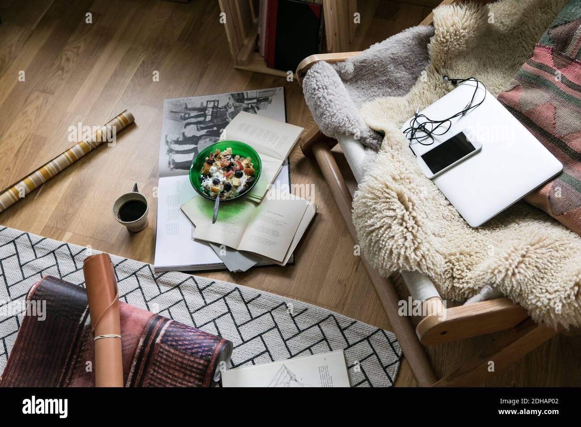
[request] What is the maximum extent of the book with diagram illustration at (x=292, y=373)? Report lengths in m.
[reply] 0.30 metres.
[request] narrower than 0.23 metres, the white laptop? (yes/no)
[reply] No.
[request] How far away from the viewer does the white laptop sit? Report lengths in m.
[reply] 1.56 metres.
